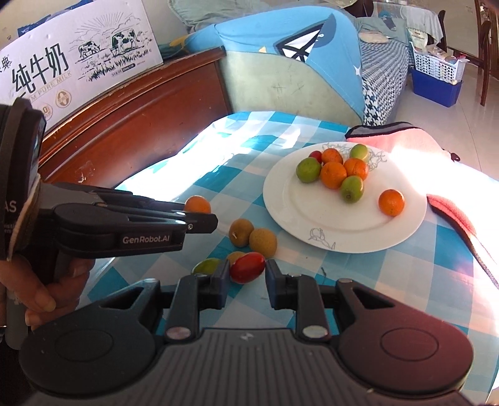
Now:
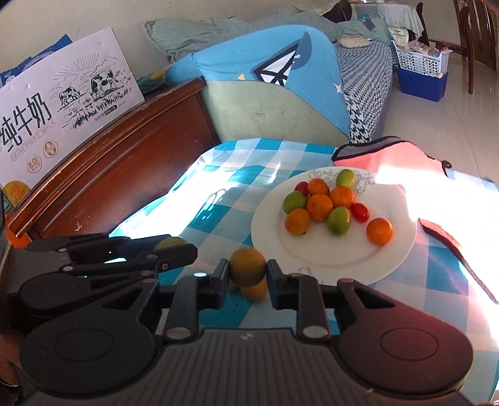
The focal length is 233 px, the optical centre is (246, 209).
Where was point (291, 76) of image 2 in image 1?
[312, 53]
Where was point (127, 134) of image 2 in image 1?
[143, 91]
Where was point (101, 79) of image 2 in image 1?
[123, 37]
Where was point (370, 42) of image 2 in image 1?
[388, 40]
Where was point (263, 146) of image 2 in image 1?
[277, 119]
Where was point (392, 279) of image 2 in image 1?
[401, 251]
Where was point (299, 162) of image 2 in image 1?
[313, 136]
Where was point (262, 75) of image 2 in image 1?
[284, 49]
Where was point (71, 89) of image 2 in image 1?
[91, 43]
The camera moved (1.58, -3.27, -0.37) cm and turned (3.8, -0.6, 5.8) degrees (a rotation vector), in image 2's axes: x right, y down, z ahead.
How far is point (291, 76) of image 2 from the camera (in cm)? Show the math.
Match in image 1: (312, 53)
Lens distortion: too large to triangulate
Depth by eye ~ 36.2 cm
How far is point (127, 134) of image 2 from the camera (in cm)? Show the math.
Match in image 1: (143, 91)
Lens distortion: too large to triangulate
Depth by eye ~ 36.1 cm
